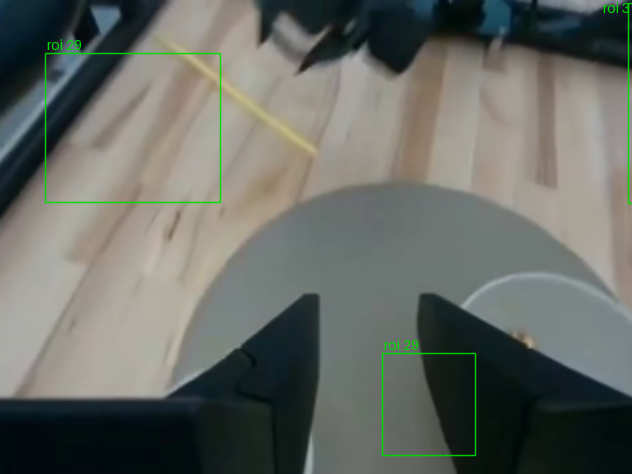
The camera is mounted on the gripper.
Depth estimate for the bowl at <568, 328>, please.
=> about 29.4 cm
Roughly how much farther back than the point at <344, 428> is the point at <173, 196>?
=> about 9.9 cm
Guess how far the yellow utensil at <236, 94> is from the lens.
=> about 47.1 cm
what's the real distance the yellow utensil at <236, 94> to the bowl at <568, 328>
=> about 38.9 cm
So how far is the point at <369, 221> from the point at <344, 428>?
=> about 17.8 cm
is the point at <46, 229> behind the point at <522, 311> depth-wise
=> yep
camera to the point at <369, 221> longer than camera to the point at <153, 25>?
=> nope
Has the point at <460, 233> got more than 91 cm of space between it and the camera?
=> nope
